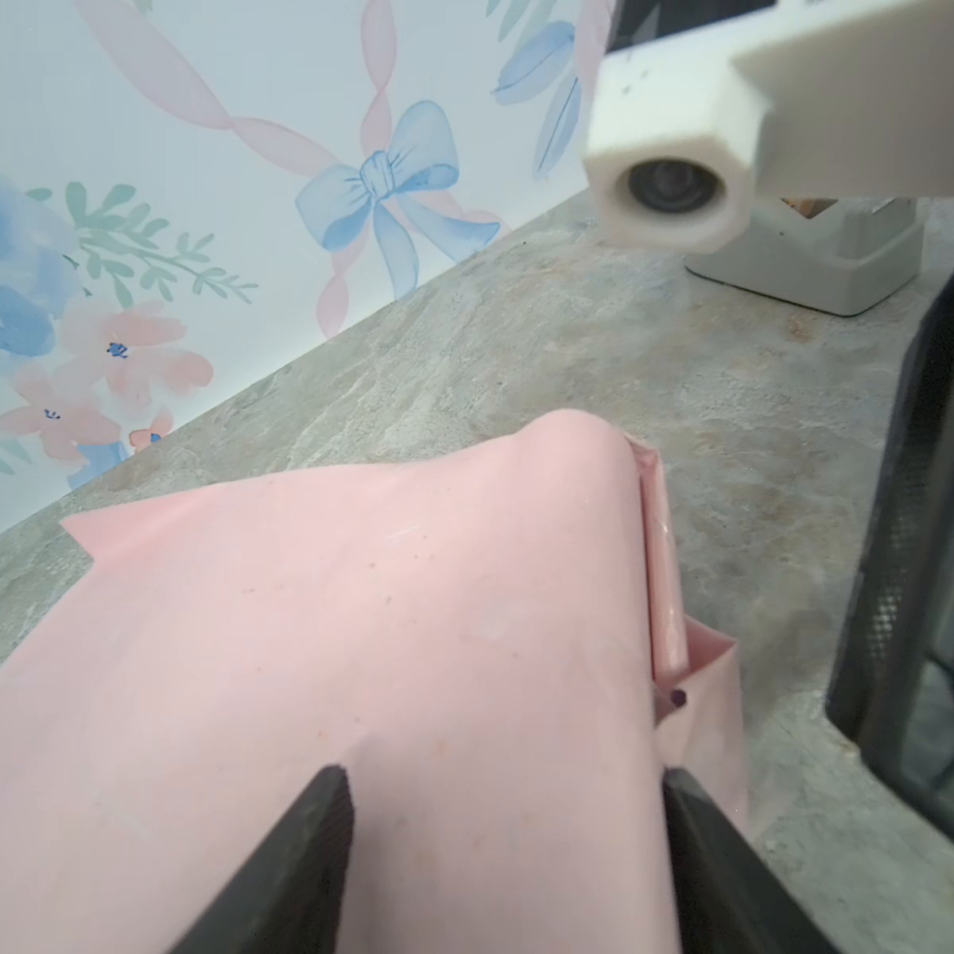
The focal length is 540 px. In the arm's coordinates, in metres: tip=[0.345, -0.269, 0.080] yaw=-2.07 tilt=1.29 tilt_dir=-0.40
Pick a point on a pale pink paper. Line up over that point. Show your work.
Pale pink paper: pixel (397, 621)
Going straight down, the gripper lands at: (505, 798)
Error right in the picture ~ -0.025 m
Error up in the picture ~ 0.037 m
Picture right, in the arm's axes = (cos(yaw), sin(yaw)) = (cos(-2.07), sin(-2.07)) = (-0.479, -0.878)
Picture up, in the arm's axes = (-sin(yaw), cos(yaw)) = (0.878, -0.479)
Move = error right * picture right + error up * picture up = -0.025 * (-0.479, -0.878) + 0.037 * (0.878, -0.479) = (0.044, 0.004) m
Target = tip + move = (0.345, -0.269) + (0.044, 0.004) = (0.389, -0.265) m
Length of the move = sqrt(0.044**2 + 0.004**2) = 0.044 m
Lined up before the move (within 0.02 m)? 0.044 >= 0.02, so no
